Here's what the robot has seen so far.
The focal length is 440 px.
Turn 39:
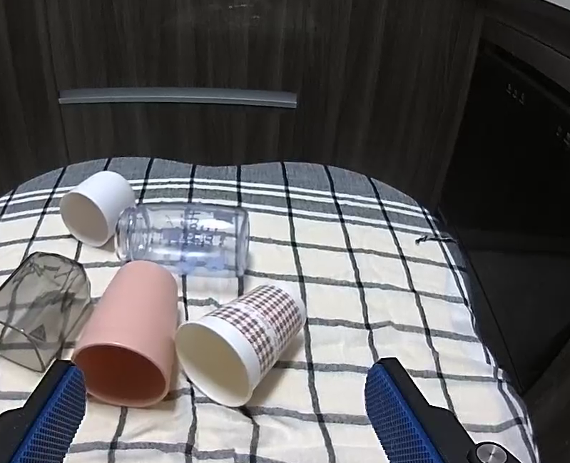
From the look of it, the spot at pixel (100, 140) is 104.0cm from the camera.
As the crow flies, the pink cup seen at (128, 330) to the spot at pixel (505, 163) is 78.5cm.
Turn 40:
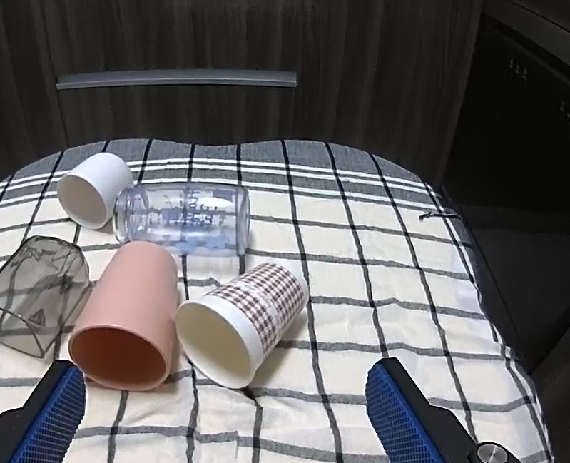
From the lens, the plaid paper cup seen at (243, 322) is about 28.4cm away.
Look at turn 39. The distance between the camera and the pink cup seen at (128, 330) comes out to 28.1cm.
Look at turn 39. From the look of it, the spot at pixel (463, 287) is 45.2cm from the camera.
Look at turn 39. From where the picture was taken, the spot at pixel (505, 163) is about 79.9cm away.
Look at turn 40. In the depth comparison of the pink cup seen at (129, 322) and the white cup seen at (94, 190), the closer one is the pink cup.
